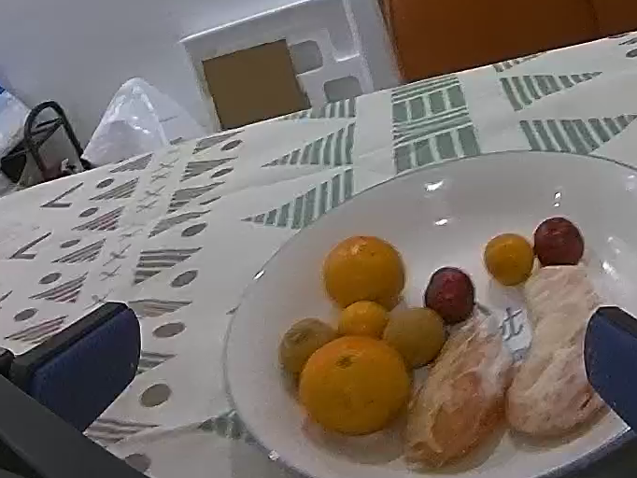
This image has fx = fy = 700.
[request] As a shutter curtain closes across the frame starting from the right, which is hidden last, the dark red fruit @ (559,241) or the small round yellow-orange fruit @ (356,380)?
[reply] The small round yellow-orange fruit.
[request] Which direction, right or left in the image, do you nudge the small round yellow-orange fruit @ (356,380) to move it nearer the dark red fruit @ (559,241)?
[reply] Right.
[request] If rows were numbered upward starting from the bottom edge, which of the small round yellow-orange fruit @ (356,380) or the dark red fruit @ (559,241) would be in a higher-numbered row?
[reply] The dark red fruit.
